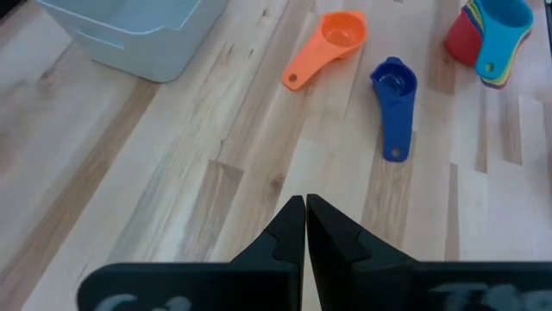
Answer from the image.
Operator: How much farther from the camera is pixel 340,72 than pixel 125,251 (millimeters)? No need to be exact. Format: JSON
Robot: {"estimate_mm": 108}
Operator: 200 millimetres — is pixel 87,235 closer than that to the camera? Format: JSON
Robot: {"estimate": false}
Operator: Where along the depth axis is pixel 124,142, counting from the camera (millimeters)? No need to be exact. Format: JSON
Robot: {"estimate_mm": 297}
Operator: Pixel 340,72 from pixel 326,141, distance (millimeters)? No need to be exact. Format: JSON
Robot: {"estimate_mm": 105}
